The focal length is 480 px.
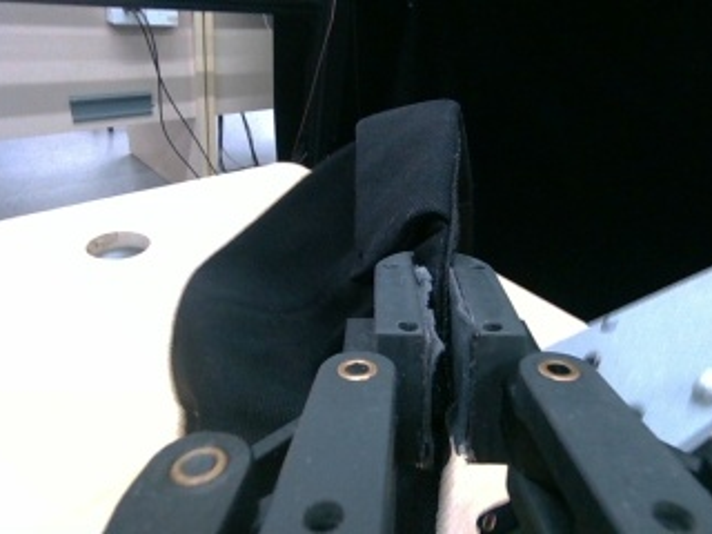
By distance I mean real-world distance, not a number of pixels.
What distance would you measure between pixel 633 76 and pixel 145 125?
1.554 metres

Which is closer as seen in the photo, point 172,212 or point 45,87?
point 172,212

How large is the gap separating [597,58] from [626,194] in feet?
0.748

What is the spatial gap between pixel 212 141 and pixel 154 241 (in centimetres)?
121.1

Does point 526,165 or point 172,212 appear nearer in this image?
point 172,212

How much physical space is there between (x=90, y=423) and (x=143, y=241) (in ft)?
0.639

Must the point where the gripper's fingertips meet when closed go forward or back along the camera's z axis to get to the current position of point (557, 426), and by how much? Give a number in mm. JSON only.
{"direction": "back", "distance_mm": 54}

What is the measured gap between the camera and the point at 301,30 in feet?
4.472

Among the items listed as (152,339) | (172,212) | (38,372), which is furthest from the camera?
(172,212)

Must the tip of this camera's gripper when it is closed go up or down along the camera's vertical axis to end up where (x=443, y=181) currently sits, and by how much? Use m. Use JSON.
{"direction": "up", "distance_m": 0.032}

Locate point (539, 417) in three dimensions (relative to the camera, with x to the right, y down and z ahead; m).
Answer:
(0.025, 0.020, 0.063)

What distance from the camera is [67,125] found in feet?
4.194

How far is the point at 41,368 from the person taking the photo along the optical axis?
297mm

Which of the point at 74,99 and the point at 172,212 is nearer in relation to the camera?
the point at 172,212

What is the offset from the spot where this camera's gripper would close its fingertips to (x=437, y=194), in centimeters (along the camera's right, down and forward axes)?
(0.7, -2.8, 2.0)

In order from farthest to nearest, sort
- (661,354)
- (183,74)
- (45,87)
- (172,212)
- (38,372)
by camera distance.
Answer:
1. (183,74)
2. (45,87)
3. (172,212)
4. (38,372)
5. (661,354)

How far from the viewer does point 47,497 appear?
0.234 m

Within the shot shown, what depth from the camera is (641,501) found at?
0.154ft

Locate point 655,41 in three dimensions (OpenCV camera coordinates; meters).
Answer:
(0.446, -0.337, 0.692)

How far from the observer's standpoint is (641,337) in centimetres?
13.2

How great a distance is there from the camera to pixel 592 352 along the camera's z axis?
13.8 centimetres

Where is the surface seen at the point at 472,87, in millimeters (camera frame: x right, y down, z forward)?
(243, -372, 990)

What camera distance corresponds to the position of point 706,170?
2.260ft

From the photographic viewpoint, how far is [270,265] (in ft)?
0.609

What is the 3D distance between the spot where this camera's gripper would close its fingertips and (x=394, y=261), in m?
0.011

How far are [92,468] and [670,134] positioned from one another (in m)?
0.829
